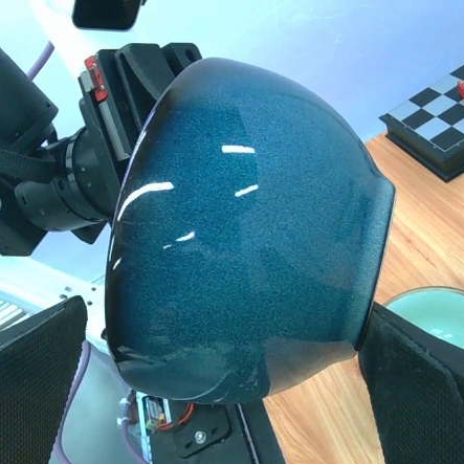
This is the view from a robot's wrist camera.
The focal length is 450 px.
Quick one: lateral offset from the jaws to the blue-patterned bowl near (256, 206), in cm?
1.0 centimeters right
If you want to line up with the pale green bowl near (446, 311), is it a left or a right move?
Right
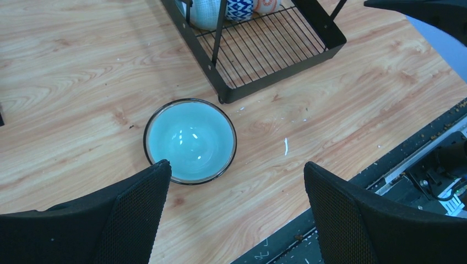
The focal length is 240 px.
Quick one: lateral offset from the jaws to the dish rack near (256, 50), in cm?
3.4 centimeters right
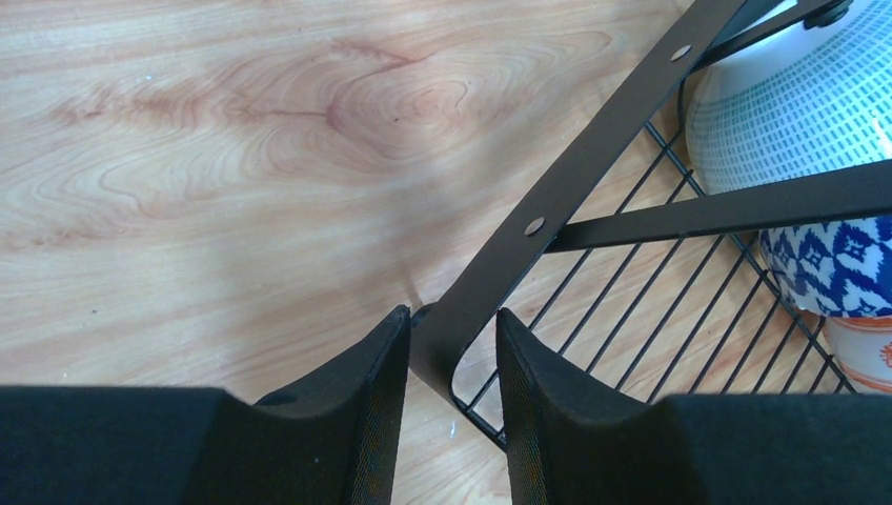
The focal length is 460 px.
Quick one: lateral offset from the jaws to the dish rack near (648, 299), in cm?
10.1 centimeters right
